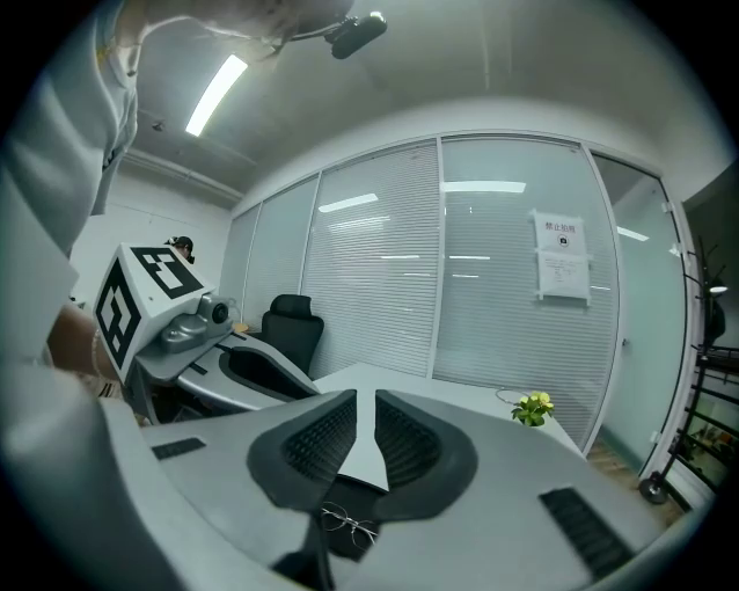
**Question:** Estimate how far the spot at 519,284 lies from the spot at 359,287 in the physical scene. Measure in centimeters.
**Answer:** Straight line: 92.1 cm.

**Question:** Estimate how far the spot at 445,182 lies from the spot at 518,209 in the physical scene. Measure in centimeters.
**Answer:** Straight line: 46.5 cm.

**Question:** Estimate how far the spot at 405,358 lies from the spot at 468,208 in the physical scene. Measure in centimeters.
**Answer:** Straight line: 94.7 cm.

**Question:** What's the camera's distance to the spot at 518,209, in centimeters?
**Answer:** Roughly 74.7 cm from the viewpoint.

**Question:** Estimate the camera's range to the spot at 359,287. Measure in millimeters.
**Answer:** That's 1135 mm.

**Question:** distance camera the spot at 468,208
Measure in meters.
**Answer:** It's about 0.882 m away.

